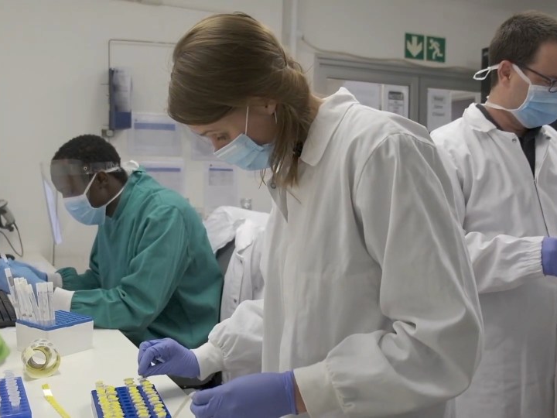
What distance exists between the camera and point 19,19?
2700mm

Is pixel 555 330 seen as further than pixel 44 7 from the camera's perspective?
No

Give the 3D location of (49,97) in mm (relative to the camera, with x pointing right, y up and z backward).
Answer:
(-1144, 558, -2790)

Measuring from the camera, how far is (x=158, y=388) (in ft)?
3.64

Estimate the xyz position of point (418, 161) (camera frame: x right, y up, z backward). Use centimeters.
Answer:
(19, 6, -78)

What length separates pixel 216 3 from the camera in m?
3.11

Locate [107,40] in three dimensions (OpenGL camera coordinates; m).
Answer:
(-0.87, 0.86, -2.88)

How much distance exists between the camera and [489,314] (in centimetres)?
147

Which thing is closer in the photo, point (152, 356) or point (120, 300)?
point (152, 356)

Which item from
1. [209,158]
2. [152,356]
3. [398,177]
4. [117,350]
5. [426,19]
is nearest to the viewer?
[398,177]

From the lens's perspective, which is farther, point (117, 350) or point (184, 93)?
point (117, 350)

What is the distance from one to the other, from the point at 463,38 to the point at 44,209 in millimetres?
2904

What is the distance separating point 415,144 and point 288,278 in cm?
29

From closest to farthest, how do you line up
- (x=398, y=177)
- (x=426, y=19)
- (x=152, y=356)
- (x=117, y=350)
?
(x=398, y=177) → (x=152, y=356) → (x=117, y=350) → (x=426, y=19)

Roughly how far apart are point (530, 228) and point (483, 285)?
0.70ft

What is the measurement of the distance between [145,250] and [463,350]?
1.07 m

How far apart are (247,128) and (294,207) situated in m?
0.15

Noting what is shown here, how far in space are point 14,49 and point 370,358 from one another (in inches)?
102

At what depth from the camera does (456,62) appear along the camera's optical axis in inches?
153

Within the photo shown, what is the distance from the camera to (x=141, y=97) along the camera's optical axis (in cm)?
299

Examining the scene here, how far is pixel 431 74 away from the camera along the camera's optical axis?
12.7 ft

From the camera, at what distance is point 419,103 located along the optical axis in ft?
12.7

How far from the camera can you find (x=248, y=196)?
3.29 m
